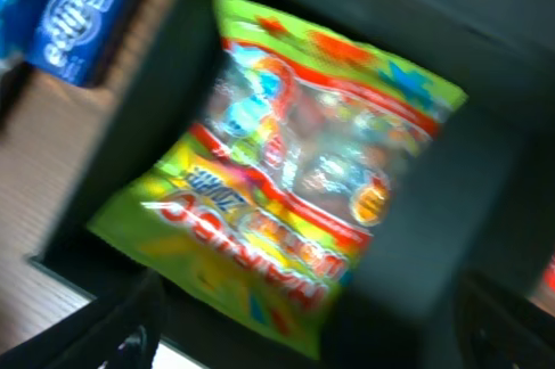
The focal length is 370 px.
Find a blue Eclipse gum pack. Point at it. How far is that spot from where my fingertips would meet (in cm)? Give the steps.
Where the fingertips would meet: pixel (301, 298), depth ≈ 9.5 cm
Blue Eclipse gum pack: pixel (89, 5), depth ≈ 21.7 cm
Ahead = object depth − fingertip depth = 21.7 − 9.5 = 12.2 cm
Right of the fingertips ≈ -12.6 cm
Down from the fingertips ≈ -12.8 cm
Total distance = √(ahead² + right² + down²) = √(12.2² + (-12.6)² + (-12.8)²) = 21.7 cm
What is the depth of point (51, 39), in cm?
22.0
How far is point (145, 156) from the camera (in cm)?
20.7
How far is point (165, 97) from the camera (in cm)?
19.5
